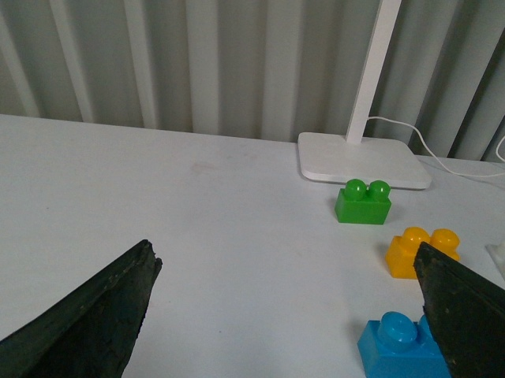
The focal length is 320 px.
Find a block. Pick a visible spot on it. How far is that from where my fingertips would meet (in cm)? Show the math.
Where the fingertips would meet: pixel (284, 250), depth ≈ 10.2 cm
Block: pixel (361, 205), depth ≈ 43.3 cm
Ahead = object depth - fingertip depth = 43.3 - 10.2 = 33.1 cm
Right of the fingertips ≈ 14.1 cm
Down from the fingertips ≈ -0.2 cm
Total distance = √(ahead² + right² + down²) = √(33.1² + 14.1² + (-0.2)²) = 36.0 cm
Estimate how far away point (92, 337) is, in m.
0.07
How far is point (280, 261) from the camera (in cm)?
38.9
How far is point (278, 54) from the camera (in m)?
0.62
